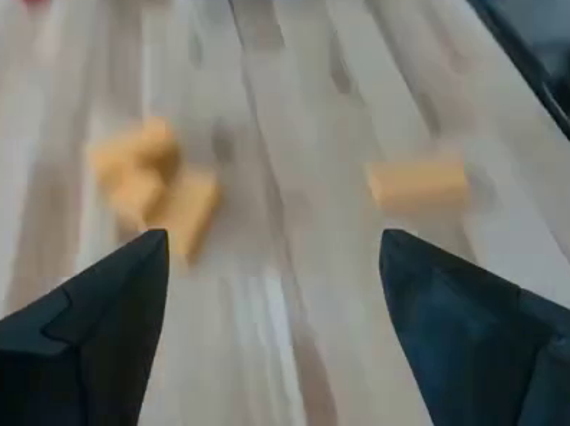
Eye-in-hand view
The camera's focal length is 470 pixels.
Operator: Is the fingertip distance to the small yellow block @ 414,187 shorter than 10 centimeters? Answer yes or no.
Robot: No
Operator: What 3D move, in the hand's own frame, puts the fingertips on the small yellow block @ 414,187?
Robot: Right 10.6 centimeters, down 5.9 centimeters, forward 18.9 centimeters
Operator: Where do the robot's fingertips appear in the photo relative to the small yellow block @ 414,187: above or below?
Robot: Below
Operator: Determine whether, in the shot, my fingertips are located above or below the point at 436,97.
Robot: Below
